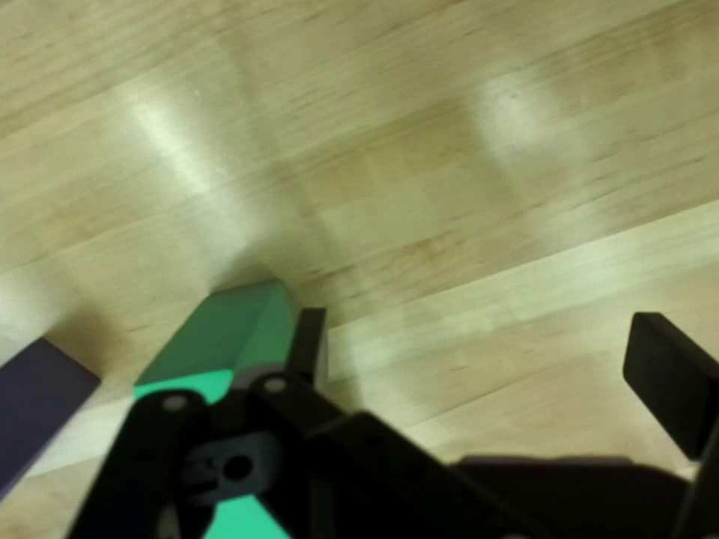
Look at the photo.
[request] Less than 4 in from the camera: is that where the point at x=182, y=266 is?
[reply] No
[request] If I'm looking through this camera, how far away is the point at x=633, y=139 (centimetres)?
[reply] 21.1
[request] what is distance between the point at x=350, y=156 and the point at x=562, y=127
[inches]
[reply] 3.3
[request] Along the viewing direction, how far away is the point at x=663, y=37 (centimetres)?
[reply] 19.7
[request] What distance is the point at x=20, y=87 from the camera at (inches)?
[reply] 9.0
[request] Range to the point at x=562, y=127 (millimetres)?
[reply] 212
